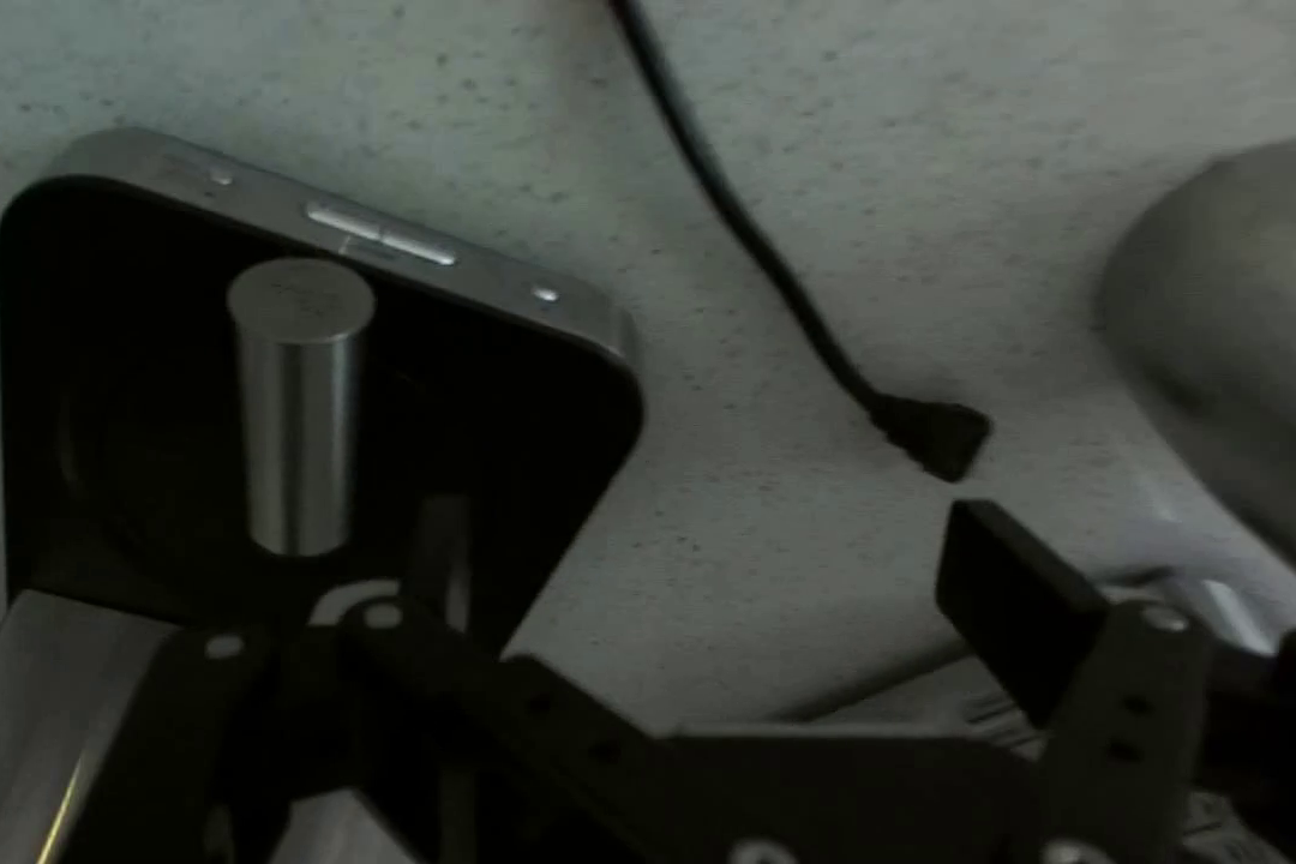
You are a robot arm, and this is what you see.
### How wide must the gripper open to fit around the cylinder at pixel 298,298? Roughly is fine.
~1 in

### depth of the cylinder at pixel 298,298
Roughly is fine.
~8 in

